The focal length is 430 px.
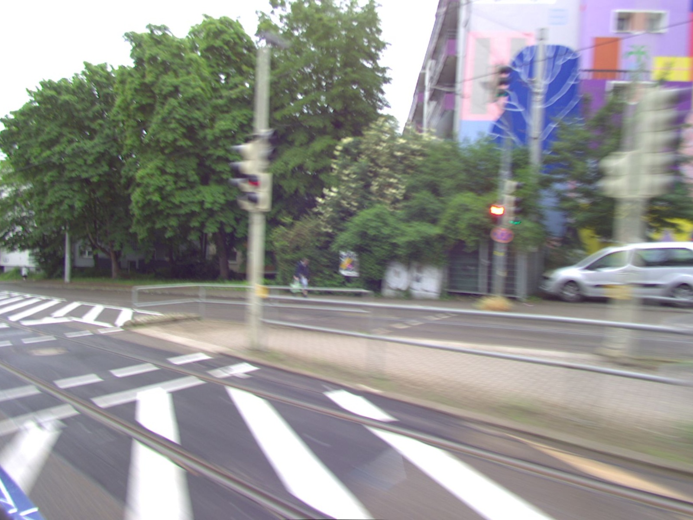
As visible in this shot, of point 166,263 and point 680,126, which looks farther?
point 166,263

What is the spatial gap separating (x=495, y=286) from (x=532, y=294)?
137 centimetres

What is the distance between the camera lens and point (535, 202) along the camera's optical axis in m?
14.7

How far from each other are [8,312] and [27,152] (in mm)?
24003

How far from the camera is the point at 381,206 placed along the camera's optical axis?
16.5m

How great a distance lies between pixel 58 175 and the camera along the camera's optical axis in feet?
97.9

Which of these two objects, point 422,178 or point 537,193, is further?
point 422,178

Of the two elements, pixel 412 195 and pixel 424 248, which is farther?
pixel 412 195

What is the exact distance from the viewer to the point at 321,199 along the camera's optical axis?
745 inches

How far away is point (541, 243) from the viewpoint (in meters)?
15.2

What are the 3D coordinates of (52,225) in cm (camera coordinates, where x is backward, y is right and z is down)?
(-3787, -2617, -303)

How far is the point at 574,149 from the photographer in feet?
48.4

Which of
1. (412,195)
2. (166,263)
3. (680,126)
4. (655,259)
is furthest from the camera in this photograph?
(166,263)

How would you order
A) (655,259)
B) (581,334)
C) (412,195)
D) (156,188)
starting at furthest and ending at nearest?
(156,188) → (412,195) → (655,259) → (581,334)

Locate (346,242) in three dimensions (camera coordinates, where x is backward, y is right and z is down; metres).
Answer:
(-17.31, 0.01, -0.71)

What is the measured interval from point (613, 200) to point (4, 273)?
204 ft

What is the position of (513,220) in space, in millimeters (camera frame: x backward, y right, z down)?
(-12431, 4745, -1099)

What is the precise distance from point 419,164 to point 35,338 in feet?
47.5

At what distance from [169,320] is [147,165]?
1773 cm

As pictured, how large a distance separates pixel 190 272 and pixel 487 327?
37.8 meters

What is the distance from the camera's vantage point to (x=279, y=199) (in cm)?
2930

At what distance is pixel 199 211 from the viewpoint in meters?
25.7

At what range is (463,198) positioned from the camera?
14703 millimetres
